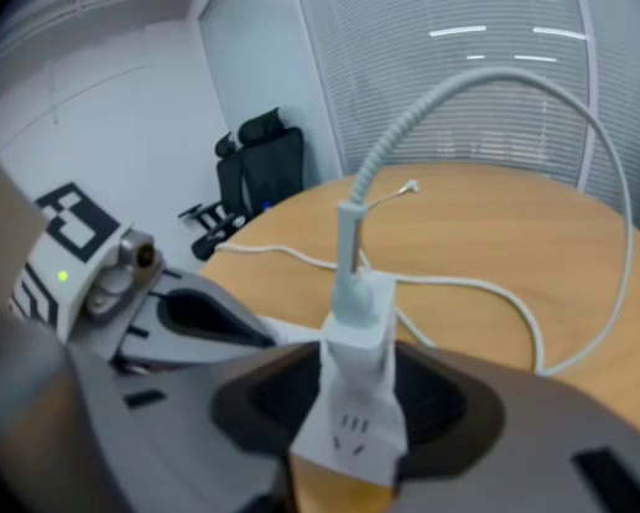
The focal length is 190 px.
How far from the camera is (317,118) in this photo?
851 mm

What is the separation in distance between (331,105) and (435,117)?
497 mm

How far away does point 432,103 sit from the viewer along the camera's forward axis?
2.50 inches

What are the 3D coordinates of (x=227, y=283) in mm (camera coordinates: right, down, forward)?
(-162, 46, 316)

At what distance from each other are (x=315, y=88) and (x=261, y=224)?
0.789m

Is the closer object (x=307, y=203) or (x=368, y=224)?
(x=368, y=224)

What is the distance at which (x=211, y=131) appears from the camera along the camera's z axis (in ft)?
4.803

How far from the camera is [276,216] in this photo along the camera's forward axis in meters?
0.525

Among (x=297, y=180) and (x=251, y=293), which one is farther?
(x=297, y=180)

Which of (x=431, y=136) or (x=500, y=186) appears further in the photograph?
(x=431, y=136)

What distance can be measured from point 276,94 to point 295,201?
84.9cm

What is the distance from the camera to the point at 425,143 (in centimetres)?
59.7

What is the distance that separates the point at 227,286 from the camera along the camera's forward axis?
30.5cm

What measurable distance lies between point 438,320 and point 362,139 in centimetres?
88.0

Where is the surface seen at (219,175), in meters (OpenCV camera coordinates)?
(-0.927, -0.720, 1.559)

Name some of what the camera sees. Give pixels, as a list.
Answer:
- power strip (350, 430)
- charger (360, 314)

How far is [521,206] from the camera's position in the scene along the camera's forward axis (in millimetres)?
234

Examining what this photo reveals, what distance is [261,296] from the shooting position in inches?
10.07
